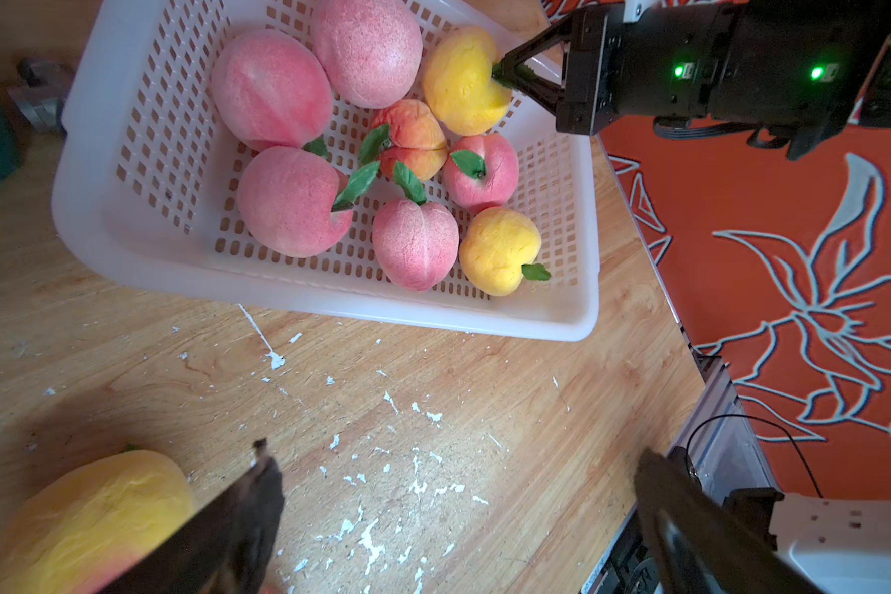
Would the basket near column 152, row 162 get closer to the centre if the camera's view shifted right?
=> no
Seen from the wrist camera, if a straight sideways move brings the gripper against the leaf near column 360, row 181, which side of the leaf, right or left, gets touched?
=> right
